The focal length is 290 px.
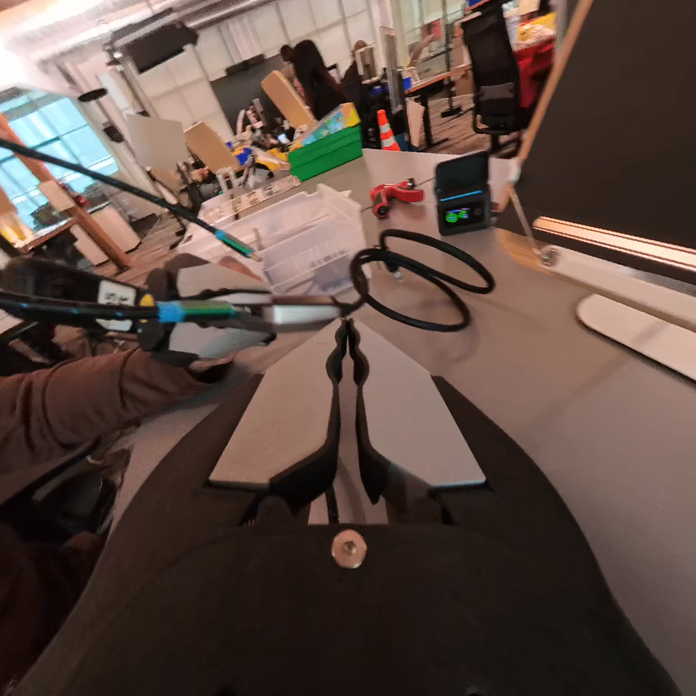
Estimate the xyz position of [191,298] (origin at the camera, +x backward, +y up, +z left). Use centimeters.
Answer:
(-23.1, 3.9, 12.4)

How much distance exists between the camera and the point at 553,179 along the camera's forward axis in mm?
197

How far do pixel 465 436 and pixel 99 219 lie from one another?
6082 mm

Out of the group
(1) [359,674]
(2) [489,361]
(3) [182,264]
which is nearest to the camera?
(1) [359,674]

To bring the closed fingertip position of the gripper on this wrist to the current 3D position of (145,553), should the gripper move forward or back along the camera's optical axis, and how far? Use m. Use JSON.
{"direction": "back", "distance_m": 0.101}

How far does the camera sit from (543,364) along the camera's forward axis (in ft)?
0.797

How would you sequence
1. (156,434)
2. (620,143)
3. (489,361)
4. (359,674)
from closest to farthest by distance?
(359,674), (620,143), (489,361), (156,434)

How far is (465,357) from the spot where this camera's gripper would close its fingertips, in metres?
0.166

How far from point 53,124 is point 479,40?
21.132 feet

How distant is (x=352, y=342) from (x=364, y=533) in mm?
79

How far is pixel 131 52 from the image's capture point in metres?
1.131

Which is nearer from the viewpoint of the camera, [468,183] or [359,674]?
[359,674]

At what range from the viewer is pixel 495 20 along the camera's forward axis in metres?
1.695

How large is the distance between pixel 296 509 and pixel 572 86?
0.929 ft

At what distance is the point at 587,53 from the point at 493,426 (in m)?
0.249

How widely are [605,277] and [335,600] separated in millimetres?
205

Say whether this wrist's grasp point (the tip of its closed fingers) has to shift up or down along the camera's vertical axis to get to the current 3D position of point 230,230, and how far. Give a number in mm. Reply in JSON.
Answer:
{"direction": "up", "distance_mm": 195}

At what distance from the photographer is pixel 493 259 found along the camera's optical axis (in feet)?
1.227

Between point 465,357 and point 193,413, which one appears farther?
point 193,413

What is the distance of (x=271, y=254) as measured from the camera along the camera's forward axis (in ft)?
1.185

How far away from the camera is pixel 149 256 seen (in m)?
4.432

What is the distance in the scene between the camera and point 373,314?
14.39 inches

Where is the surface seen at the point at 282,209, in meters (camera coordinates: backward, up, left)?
(-0.524, 0.248, 0.118)

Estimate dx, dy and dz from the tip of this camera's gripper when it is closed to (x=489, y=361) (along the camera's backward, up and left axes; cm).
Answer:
(-11.0, -2.6, -12.7)

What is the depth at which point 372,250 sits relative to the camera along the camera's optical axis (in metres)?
0.281

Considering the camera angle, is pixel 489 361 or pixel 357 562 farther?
pixel 489 361

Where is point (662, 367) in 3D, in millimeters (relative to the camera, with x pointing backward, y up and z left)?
(-212, -14, -228)
